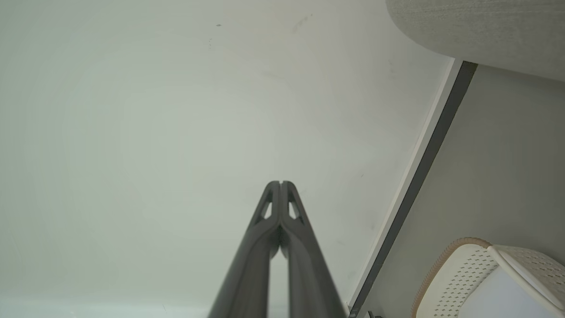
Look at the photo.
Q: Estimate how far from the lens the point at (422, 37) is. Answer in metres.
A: Around 0.324 m.
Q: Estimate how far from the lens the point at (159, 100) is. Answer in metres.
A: Around 0.546 m.
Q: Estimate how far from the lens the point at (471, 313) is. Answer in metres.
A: Around 0.441 m.
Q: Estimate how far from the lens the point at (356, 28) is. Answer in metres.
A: Around 0.497 m.
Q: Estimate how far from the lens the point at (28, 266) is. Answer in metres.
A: Around 0.742 m.
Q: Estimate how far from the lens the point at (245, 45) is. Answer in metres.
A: Around 0.503 m.
